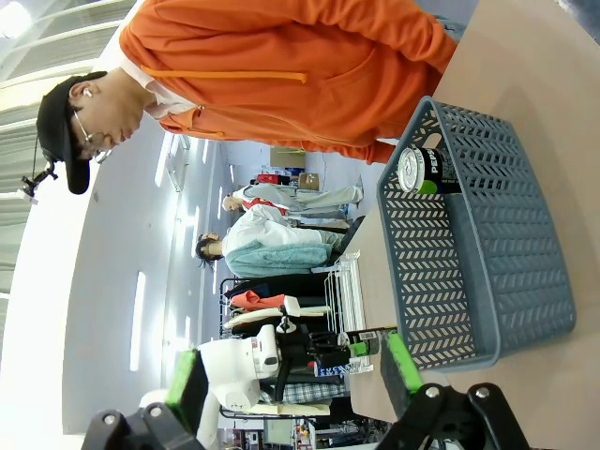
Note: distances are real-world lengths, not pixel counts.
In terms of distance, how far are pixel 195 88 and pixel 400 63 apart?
402mm

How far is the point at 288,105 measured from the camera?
625 millimetres

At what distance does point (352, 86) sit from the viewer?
0.606m

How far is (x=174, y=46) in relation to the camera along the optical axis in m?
0.503

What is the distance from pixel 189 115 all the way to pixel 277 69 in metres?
0.232

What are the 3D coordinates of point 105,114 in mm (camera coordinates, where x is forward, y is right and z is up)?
(577, -375, 239)

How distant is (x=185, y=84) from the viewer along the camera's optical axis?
1.858 feet

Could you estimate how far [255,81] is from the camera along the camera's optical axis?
1.910ft

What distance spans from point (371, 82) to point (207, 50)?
1.031ft

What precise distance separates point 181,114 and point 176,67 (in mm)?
165

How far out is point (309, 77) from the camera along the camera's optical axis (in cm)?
58.3

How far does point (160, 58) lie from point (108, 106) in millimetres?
151

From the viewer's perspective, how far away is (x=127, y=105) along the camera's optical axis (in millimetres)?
595

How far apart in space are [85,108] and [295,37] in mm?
427

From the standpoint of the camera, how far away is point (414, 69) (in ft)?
2.018

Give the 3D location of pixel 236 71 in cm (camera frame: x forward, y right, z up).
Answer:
(55.3, -10.3, 29.0)

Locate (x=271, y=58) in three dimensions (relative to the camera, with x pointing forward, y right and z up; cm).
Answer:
(54.0, -4.1, 30.8)

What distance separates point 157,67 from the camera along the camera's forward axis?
533 mm
